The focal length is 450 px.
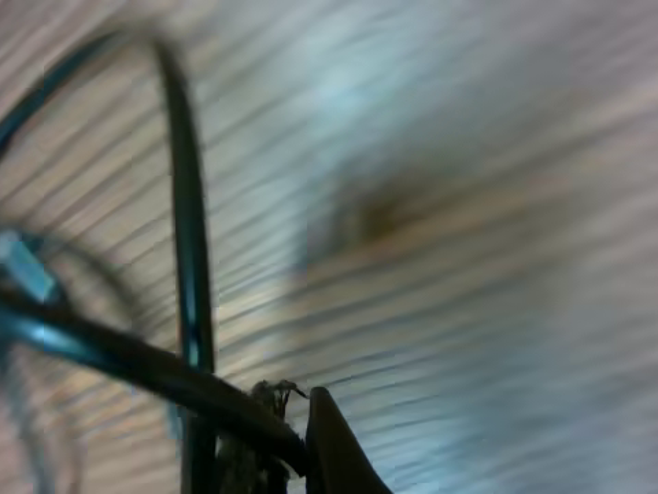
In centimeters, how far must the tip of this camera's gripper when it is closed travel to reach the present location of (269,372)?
5.5

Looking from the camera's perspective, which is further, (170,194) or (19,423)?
(19,423)

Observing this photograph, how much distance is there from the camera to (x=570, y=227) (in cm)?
12.6

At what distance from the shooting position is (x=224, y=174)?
0.136 metres

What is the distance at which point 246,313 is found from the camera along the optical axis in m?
0.144

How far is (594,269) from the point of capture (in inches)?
5.00

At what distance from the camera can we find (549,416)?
137mm

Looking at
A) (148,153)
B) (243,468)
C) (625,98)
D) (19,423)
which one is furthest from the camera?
(19,423)

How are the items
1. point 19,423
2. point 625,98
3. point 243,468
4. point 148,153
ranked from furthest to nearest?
point 19,423, point 148,153, point 625,98, point 243,468

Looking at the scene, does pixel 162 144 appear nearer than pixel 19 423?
Yes

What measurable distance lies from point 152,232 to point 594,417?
0.482 feet

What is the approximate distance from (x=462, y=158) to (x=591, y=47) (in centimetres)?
4.1

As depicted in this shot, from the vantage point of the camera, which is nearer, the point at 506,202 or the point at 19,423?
the point at 506,202

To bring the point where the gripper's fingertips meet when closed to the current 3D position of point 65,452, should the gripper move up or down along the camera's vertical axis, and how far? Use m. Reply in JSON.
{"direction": "down", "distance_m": 0.045}

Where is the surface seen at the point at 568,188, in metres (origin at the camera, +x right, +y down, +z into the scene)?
(0.065, -0.016, 0.124)

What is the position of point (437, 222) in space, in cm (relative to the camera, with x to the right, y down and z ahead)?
(3.1, -0.7, 13.0)

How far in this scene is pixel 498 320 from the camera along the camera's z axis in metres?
0.133

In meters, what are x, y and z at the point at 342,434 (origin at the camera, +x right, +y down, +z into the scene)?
(0.002, 0.029, 0.070)

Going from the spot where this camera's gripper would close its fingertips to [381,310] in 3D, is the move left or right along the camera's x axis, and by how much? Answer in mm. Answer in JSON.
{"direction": "right", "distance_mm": 22}

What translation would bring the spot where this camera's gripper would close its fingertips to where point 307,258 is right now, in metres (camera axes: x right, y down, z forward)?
(-0.001, -0.031, 0.043)

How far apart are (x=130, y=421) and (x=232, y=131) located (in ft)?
0.366

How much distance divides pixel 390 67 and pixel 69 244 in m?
0.120

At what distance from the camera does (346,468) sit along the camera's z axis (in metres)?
0.060

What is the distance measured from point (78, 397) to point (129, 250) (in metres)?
0.063

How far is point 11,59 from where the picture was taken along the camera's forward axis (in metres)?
0.139

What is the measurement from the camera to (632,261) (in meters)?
0.125

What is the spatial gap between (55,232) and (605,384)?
181 mm
